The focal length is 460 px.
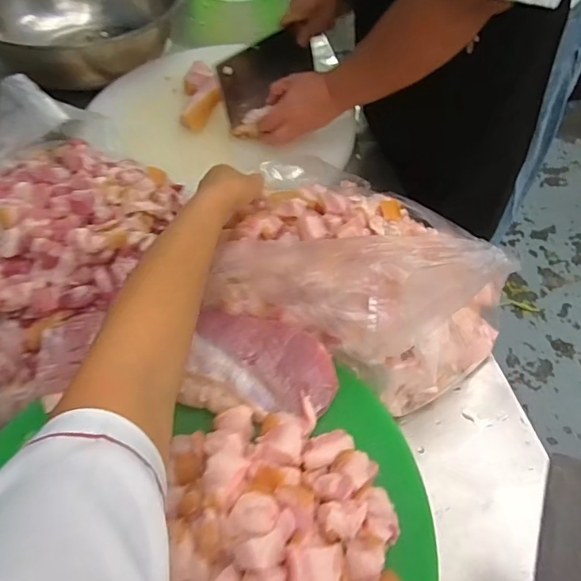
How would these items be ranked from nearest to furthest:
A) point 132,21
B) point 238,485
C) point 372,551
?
point 372,551, point 238,485, point 132,21

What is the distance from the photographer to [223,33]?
3.514ft

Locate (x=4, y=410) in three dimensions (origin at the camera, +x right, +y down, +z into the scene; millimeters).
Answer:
(-268, 113, 468)

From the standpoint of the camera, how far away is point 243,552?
12.86 inches

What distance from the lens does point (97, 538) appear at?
19.6cm

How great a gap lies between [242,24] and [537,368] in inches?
43.53

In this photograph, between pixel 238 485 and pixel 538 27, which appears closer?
pixel 238 485

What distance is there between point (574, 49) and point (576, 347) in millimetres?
880

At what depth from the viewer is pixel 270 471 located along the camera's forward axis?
37.4 centimetres

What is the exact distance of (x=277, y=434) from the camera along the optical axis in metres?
0.386

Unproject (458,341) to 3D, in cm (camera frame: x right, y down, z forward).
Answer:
(17.6, 5.3, 47.4)

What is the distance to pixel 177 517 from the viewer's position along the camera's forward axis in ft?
1.190

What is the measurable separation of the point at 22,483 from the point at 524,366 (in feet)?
3.929

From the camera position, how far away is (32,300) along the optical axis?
18.64 inches

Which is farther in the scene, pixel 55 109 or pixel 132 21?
pixel 132 21

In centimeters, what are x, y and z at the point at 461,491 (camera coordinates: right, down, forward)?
(15.6, 18.2, 41.5)

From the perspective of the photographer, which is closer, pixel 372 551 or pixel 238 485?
pixel 372 551

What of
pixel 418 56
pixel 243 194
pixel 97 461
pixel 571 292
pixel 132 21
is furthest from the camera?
pixel 571 292

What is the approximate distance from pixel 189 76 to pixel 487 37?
1.576ft

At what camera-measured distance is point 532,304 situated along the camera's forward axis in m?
1.270

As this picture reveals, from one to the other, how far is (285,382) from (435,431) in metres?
0.158

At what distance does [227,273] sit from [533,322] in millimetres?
1084

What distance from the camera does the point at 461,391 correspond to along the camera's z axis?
47.2 centimetres
